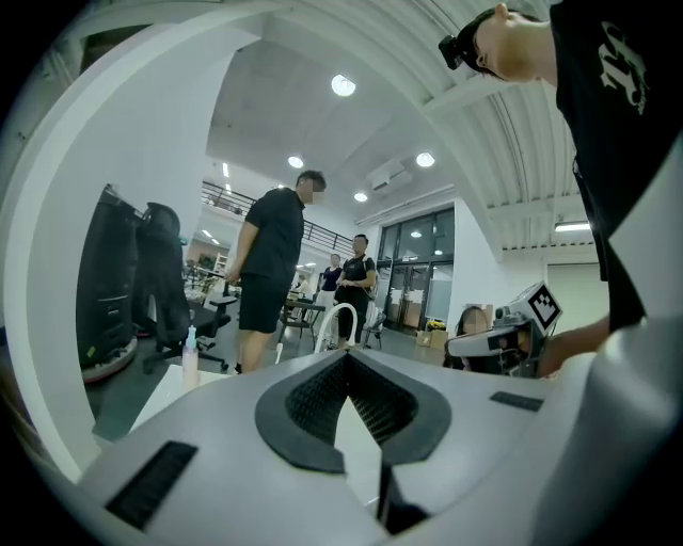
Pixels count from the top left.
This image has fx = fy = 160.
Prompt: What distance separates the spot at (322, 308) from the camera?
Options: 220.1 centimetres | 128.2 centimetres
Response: 220.1 centimetres

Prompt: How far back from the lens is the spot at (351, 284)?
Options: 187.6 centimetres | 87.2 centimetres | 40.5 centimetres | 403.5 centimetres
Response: 187.6 centimetres

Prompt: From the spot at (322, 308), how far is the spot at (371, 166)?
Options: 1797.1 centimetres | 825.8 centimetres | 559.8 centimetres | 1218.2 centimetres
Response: 559.8 centimetres

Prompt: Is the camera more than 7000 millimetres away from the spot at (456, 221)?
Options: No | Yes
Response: No

